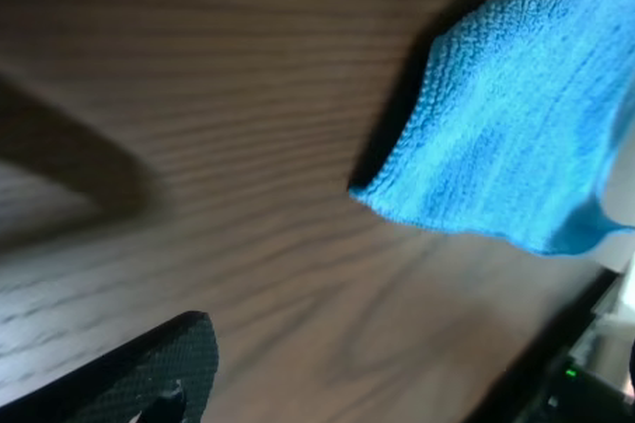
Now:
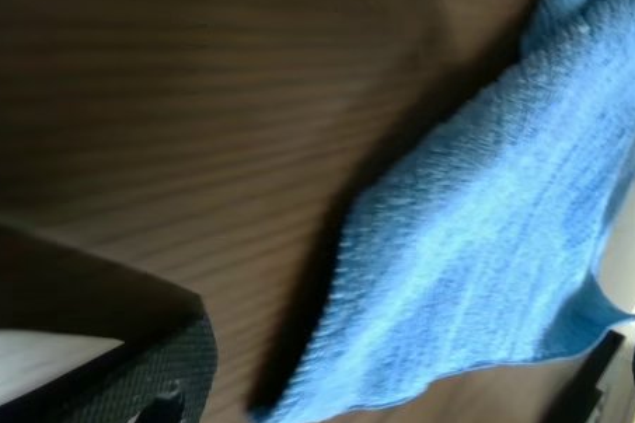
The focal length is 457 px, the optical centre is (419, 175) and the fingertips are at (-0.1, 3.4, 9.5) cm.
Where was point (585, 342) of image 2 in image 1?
[586, 245]
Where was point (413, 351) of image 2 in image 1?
[459, 188]
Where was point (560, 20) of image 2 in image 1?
out of view
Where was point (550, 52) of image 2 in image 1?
out of view
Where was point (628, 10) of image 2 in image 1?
out of view
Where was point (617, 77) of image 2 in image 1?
out of view
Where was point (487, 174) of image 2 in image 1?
[527, 35]
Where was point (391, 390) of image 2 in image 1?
[441, 215]
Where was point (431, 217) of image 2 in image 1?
[486, 55]
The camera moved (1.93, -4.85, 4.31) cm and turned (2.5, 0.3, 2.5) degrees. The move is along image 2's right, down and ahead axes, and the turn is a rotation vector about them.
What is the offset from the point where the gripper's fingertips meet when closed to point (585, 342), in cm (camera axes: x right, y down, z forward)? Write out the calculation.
In image 1: (586, 245)
Lens distortion: small
With the camera's turn undone = (586, 245) rotated by (-2.5, -0.3, -2.5) degrees = (588, 258)
Parallax in y = 258 - 342 = -84 px
Pixels from centre = 258 - 175 = 83 px
Depth = (focal length * move down - pixels from centre * move ahead) / parallax = (457 * (-4.85) - 83 * 4.31) / (-84) = (-2216.45 - 357.73) / (-84) = -2574.18 / (-84) = 30.6 cm
Right of the camera = (x - centre x) * depth / focal length = (585 - 419) * 30.6 / 457 = 11.1 cm
Down from the camera = (y - centre y) * depth / focal length = (342 - 175) * 30.6 / 457 = 11.2 cm
Offset = (right, down, depth) - fingertips = (11.1, 11.2, 30.6) - (-0.1, 3.4, 9.5) = (11.2, 7.8, 21.1) cm
Between the fingers? no
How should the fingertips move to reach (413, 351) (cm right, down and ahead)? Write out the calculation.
In image 1: (459, 188)
Lens distortion: small
With the camera's turn undone = (459, 188) rotated by (-2.5, -0.3, -2.5) degrees = (458, 206)
Parallax in y = 206 - 351 = -145 px
Pixels from centre = 206 - 175 = 31 px
Depth = (focal length * move down - pixels from centre * move ahead) / parallax = (457 * (-4.85) - 31 * 4.31) / (-145) = (-2216.45 - 133.61) / (-145) = -2350.06 / (-145) = 16.2 cm
Right of the camera = (x - centre x) * depth / focal length = (413 - 419) * 16.2 / 457 = -0.2 cm
Down from the camera = (y - centre y) * depth / focal length = (351 - 175) * 16.2 / 457 = 6.2 cm
Offset = (right, down, depth) - fingertips = (-0.2, 6.2, 16.2) - (-0.1, 3.4, 9.5) = (-0.1, 2.8, 6.7) cm
Between the fingers? no
